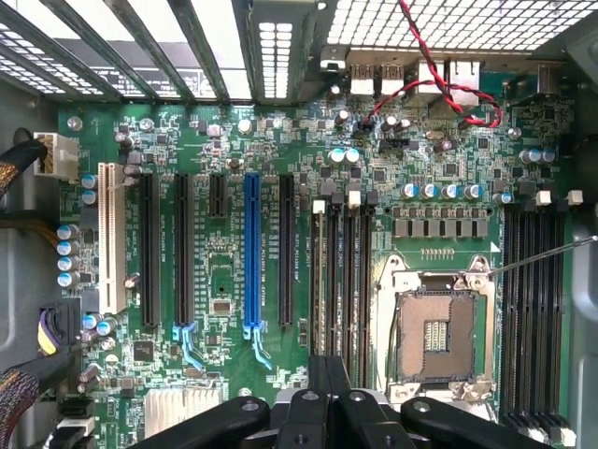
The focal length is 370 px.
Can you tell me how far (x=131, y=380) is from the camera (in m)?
0.23

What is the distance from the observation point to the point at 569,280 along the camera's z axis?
0.791 ft

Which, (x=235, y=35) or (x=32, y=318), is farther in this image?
(x=32, y=318)

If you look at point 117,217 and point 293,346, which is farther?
point 293,346

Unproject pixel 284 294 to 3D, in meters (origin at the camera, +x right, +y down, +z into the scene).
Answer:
(-0.008, 0.040, 0.224)

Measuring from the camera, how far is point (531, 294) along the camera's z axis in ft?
0.77

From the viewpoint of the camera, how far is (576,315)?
0.24 metres

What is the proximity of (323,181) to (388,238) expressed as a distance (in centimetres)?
5.5

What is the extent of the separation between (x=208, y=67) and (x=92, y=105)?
0.09 meters

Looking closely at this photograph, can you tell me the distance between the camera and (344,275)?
0.23m

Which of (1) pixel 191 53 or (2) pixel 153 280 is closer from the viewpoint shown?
(1) pixel 191 53

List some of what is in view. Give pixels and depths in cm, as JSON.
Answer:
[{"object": "socket", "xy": [434, 331], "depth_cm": 23.6}]

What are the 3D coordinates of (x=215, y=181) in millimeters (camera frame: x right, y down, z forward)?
(-48, -28, 215)

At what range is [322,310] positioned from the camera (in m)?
0.23

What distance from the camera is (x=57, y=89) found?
0.20 m

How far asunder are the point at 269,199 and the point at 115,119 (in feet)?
0.34

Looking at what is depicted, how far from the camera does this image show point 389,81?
0.21 metres

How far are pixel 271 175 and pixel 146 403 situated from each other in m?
0.16
